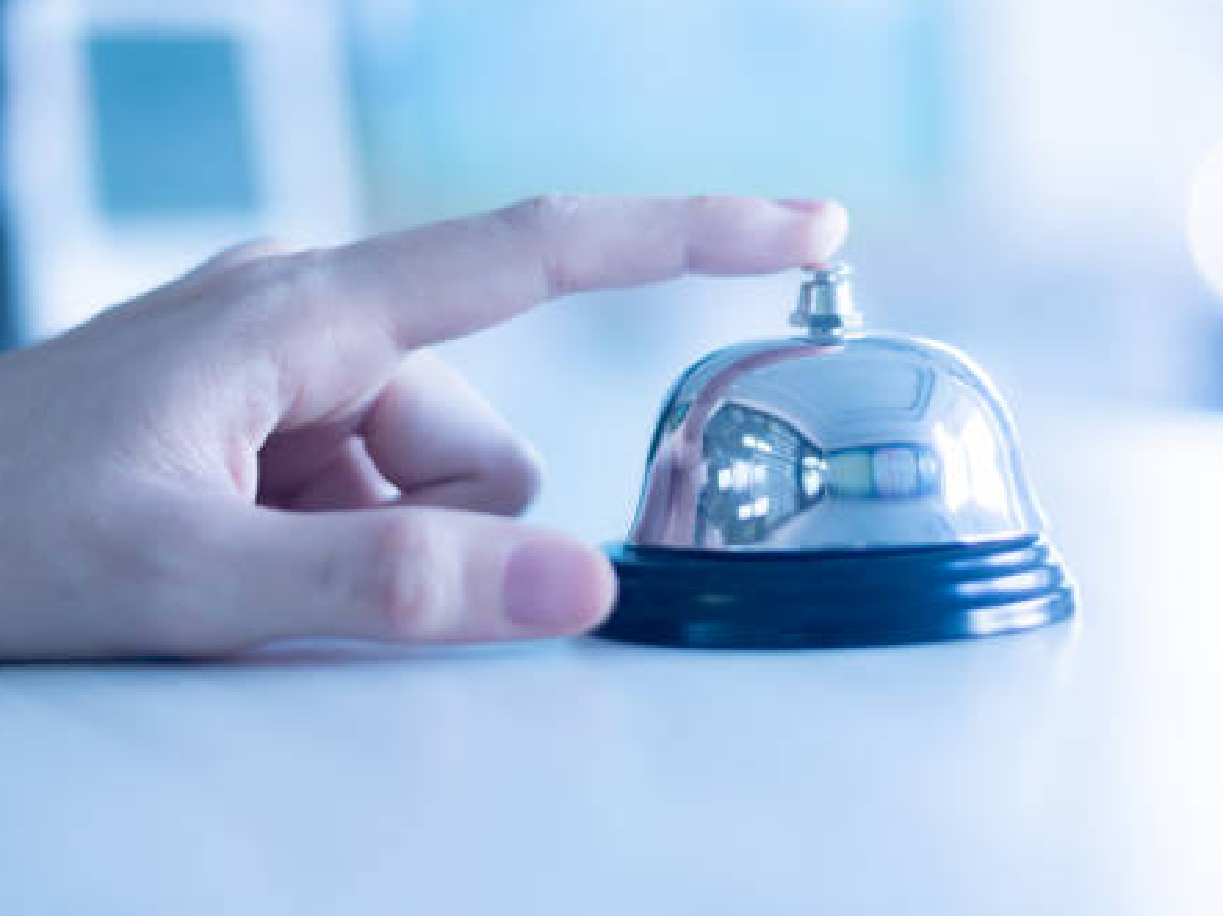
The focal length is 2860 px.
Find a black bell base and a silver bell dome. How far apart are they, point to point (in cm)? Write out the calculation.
Black bell base: at (834, 593), depth ~ 53.7 cm
Silver bell dome: at (837, 499), depth ~ 54.0 cm
Gap across the image ~ 1.8 cm
Depth gap = 54.0 - 53.7 = 0.3 cm
Distance = sqrt(gap across the image**2 + depth gap**2) = sqrt(1.8**2 + 0.3**2) = 1.8 cm
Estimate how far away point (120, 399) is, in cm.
55.0
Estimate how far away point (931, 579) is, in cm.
54.2
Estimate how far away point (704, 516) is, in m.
0.553
